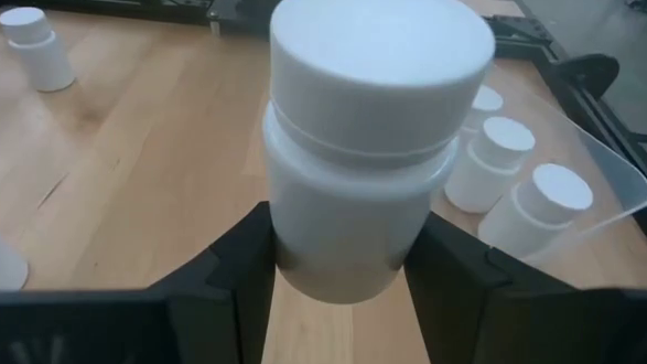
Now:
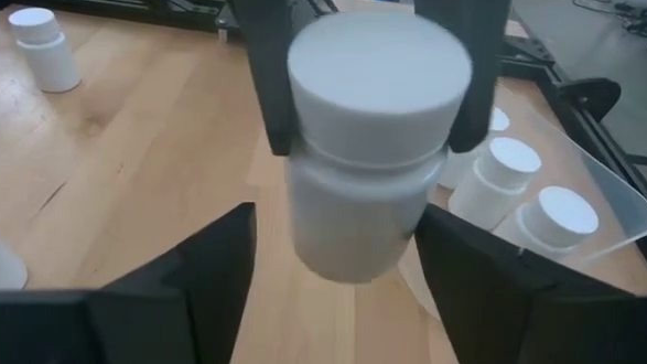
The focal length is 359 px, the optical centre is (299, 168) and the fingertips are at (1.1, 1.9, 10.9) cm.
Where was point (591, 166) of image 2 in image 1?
[588, 143]
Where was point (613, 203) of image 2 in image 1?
[610, 179]
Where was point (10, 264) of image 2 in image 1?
[10, 260]
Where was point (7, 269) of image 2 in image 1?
[7, 266]
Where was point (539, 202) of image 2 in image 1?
[534, 180]
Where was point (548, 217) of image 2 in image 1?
[543, 195]
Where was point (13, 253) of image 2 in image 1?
[14, 249]
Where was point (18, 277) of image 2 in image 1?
[18, 273]
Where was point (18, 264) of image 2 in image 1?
[19, 260]
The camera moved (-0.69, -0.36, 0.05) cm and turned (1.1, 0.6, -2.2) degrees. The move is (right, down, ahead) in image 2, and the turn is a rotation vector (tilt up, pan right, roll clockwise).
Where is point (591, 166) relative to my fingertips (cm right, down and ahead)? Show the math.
In image 1: (588, 143)
Lens distortion: small
Without the rotation = (588, 143) rotated by (-1.1, -0.6, 2.2) degrees = (582, 161)
Shift in x = 582 - 591 = -9 px, too small to triangulate
Estimated depth: about 25.8 cm
Right of the camera: about 21.2 cm
Down from the camera: about -0.2 cm
Offset = (right, down, depth) - fingertips = (21.2, -0.2, 25.8) - (1.1, 1.9, 10.9) = (20.1, -2.1, 14.9) cm
Between the fingers? no
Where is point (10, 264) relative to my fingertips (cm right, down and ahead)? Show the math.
In image 1: (10, 260)
Lens distortion: small
Without the rotation = (10, 260) rotated by (-1.1, -0.6, 2.2) degrees = (-1, 257)
Shift in x = -1 - 10 = -11 px
Pixels from centre = -1 - 299 = -300 px
Depth = (focal length * move right - pixels from centre * move ahead) / shift = (359 * (-0.69) - (-300) * 0.05) / (-11) = (-247.71 - (-15)) / (-11) = -232.71 / (-11) = 21.2 cm
Right of the camera: about -17.3 cm
Down from the camera: about 5.7 cm
Offset = (right, down, depth) - fingertips = (-17.3, 5.7, 21.2) - (1.1, 1.9, 10.9) = (-18.4, 3.8, 10.3) cm
Between the fingers? no
